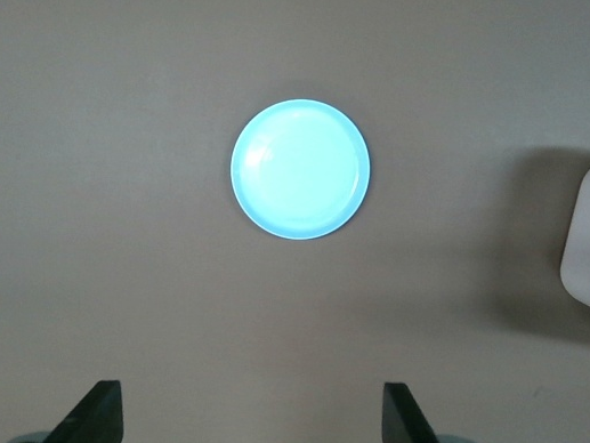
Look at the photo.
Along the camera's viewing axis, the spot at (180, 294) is 63.2cm out.
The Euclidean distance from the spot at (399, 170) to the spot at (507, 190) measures 14.6cm.
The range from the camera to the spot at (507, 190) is 60.6cm.
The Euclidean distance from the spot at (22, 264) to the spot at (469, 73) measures 68.7cm.
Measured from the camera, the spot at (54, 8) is 60.8cm away.
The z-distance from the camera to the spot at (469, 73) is 59.6cm.
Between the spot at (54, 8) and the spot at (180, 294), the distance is 43.4cm.
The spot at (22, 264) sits 63.7cm from the camera.
